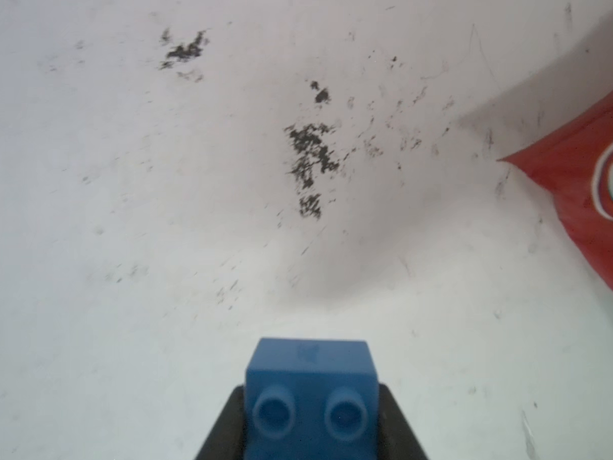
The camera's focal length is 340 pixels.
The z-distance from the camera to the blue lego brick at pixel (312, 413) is 8 cm.
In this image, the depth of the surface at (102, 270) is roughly 19 cm.
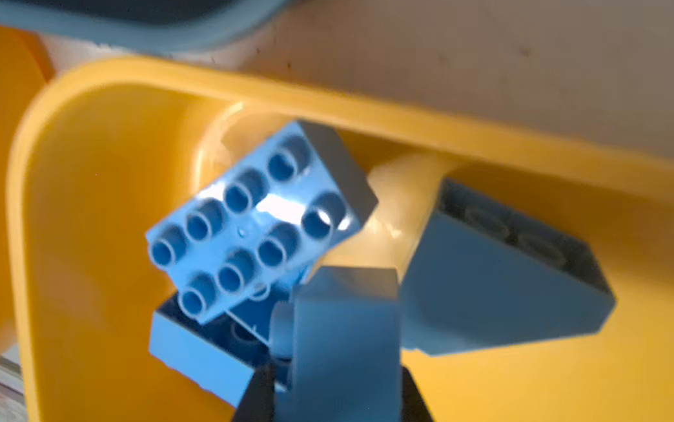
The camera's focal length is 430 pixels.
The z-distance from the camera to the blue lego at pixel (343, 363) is 8 cm.
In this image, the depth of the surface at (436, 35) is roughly 13 cm.
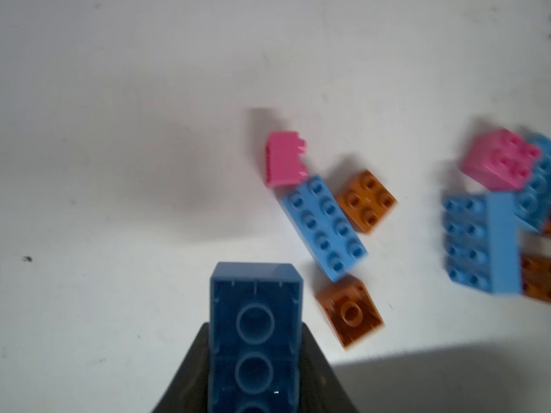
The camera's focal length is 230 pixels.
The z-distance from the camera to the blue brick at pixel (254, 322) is 8 cm.
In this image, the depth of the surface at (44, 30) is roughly 16 cm.
